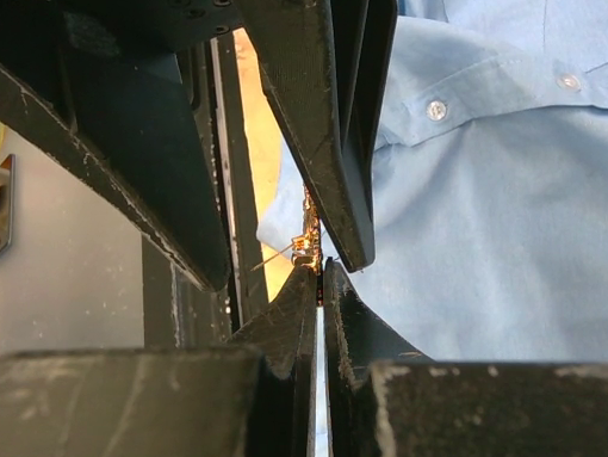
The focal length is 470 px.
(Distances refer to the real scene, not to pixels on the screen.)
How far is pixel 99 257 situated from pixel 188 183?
43.0 cm

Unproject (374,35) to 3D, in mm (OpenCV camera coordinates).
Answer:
(20, -54, 128)

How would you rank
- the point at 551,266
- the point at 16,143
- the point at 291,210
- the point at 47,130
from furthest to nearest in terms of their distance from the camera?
the point at 16,143 → the point at 291,210 → the point at 551,266 → the point at 47,130

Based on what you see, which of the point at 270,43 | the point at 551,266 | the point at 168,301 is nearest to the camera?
the point at 270,43

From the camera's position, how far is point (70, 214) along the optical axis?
1.926ft

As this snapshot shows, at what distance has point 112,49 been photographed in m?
0.124

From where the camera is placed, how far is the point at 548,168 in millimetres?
243

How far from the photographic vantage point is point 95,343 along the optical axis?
0.495 m

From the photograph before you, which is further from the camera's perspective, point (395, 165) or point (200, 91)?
point (200, 91)

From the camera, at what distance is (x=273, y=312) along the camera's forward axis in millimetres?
100

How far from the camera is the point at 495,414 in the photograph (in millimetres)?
31

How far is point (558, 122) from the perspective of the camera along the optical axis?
21.6 cm

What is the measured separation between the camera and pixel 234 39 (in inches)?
18.09

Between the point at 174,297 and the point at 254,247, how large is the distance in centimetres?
9.5

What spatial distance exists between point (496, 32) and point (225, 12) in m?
0.198

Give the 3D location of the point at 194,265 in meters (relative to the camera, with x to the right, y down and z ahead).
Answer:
(-0.031, 0.011, 0.137)

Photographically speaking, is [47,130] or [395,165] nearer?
[47,130]

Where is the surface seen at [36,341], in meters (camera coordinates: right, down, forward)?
(-0.321, 0.136, 0.577)

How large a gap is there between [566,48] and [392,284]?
16.7 cm

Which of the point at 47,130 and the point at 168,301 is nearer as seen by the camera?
the point at 47,130

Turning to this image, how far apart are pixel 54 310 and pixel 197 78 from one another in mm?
322

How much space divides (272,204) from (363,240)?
0.206m

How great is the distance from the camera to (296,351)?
79 mm
